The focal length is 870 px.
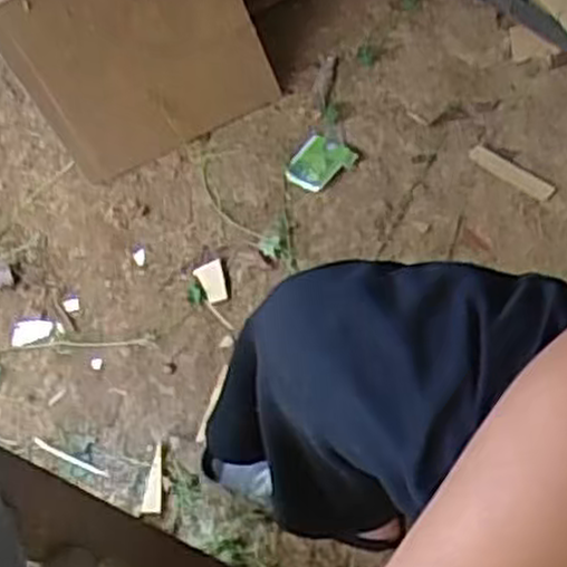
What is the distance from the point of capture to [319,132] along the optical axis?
127.0 centimetres

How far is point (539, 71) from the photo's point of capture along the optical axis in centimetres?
129.3

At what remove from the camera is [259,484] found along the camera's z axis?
1.027 m

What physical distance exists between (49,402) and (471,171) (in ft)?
2.177

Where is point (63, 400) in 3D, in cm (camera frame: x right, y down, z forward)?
(-29.4, 15.6, 118.5)

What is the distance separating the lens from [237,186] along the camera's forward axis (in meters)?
1.244

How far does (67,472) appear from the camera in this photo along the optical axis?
1.155 meters

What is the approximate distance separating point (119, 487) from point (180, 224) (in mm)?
374

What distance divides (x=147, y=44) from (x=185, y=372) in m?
0.435

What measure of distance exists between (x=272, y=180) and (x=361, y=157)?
5.21 inches

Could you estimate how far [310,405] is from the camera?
59.0 cm

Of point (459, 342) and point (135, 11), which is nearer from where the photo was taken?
point (459, 342)

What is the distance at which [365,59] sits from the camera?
131.4 centimetres

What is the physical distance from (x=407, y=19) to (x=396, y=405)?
95.1cm

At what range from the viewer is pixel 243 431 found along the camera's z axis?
0.813 m

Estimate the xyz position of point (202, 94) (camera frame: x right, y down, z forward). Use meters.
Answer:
(-0.113, -0.267, 1.232)

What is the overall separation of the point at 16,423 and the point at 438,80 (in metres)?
0.773

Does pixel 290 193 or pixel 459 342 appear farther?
pixel 290 193

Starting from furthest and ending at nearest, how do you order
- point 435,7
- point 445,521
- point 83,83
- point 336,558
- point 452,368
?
point 435,7 > point 83,83 > point 336,558 > point 452,368 > point 445,521

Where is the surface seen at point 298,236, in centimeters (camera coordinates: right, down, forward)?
(2.1, -6.6, 119.9)

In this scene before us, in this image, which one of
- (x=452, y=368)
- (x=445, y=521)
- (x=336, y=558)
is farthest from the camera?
(x=336, y=558)

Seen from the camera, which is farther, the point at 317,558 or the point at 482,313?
the point at 317,558

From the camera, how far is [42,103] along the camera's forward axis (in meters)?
1.207
